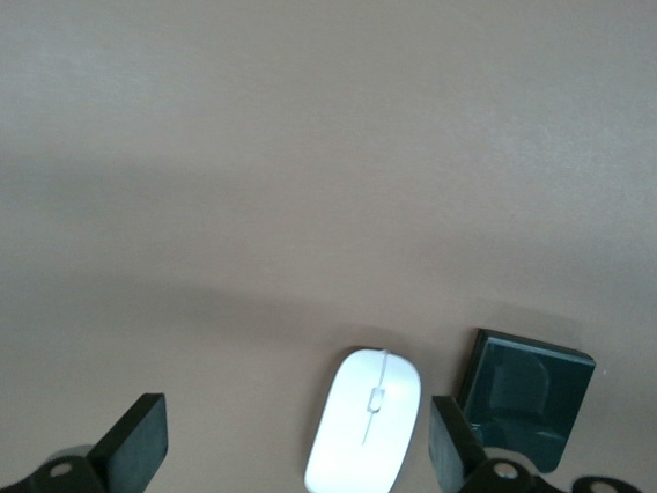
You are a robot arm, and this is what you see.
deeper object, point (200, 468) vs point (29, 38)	Point (200, 468).
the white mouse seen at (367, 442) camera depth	27.9 cm.
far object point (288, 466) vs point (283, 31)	Point (288, 466).
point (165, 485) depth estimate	31.1 cm.
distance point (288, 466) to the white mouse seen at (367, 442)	6.6 cm.
